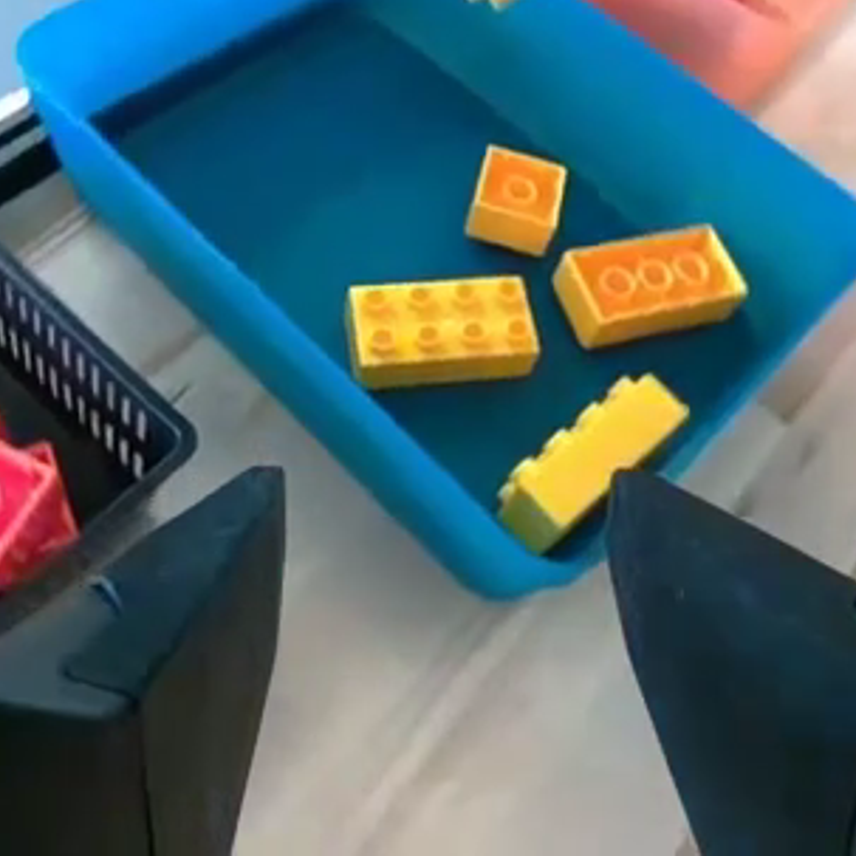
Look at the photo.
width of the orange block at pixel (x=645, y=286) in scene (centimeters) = 3.7
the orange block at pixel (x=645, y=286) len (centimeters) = 6.9
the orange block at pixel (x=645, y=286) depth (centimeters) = 33.7
